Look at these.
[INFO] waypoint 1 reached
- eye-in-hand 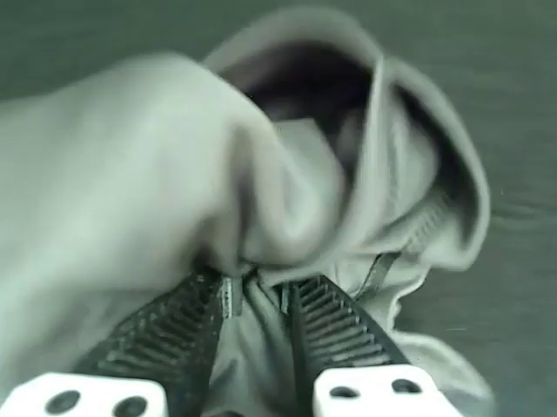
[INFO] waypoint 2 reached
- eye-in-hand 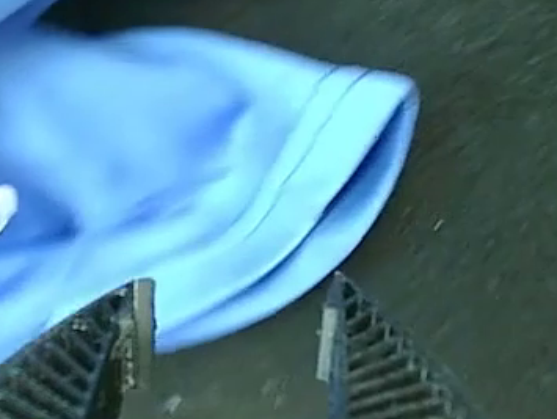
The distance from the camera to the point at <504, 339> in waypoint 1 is 6.3 in.
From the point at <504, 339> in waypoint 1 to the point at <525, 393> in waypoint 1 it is 1.1 in.
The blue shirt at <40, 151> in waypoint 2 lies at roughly 7.6 in from the camera.
